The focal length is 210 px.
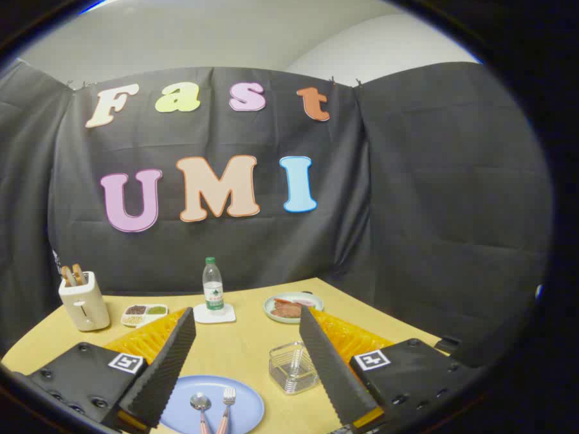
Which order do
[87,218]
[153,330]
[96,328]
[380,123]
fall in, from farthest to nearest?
1. [380,123]
2. [87,218]
3. [96,328]
4. [153,330]

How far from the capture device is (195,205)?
79.0 centimetres

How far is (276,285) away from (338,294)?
301 mm

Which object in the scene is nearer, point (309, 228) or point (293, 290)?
point (293, 290)

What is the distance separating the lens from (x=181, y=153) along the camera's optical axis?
0.76m

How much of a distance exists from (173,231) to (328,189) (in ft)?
2.36

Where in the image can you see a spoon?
[202,408]

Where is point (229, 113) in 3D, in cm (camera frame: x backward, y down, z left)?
(-81.3, -53.9, 24.5)

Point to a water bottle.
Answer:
[213,287]

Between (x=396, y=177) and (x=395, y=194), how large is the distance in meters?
0.09

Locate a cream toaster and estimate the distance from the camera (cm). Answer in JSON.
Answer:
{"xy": [85, 301], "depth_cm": 32.0}

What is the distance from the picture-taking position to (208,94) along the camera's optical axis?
76.9 cm

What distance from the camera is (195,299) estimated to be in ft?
2.36

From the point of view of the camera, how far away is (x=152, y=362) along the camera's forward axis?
54 mm

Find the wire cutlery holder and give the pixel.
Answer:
(293, 369)

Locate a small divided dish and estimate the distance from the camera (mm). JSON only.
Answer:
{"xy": [144, 314], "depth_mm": 492}

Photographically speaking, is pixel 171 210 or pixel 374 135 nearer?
pixel 171 210

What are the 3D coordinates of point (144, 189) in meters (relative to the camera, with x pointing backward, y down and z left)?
(-0.710, -0.138, 0.585)

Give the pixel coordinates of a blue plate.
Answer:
[247, 402]

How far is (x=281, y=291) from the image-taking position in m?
0.84

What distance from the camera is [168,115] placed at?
720 mm

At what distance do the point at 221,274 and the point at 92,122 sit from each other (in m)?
1.08

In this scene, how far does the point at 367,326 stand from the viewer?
503 mm
